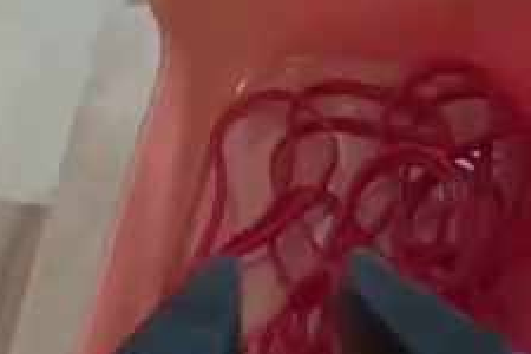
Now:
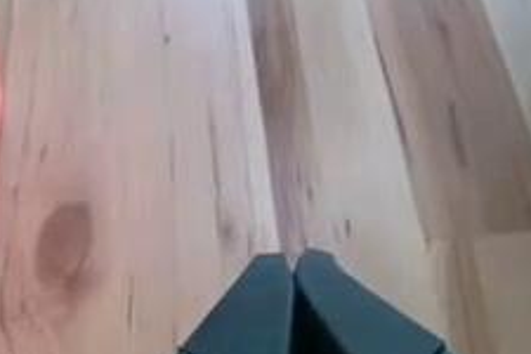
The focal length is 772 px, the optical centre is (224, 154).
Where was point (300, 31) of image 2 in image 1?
out of view
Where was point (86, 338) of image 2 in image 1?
out of view
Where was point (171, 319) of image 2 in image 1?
out of view
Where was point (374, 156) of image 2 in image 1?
out of view
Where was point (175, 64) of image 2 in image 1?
out of view
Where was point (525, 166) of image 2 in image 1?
out of view
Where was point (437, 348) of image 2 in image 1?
on the gripper
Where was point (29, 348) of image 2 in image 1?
out of view
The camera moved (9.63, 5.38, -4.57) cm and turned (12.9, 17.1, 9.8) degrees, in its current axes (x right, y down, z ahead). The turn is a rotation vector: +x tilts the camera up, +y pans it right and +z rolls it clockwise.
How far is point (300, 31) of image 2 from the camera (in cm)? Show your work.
In image 1: out of view, so can't triangulate
Depth by eye ≈ 27.9 cm
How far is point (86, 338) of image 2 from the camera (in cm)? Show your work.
In image 1: out of view, so can't triangulate
Depth by eye ≈ 21.9 cm
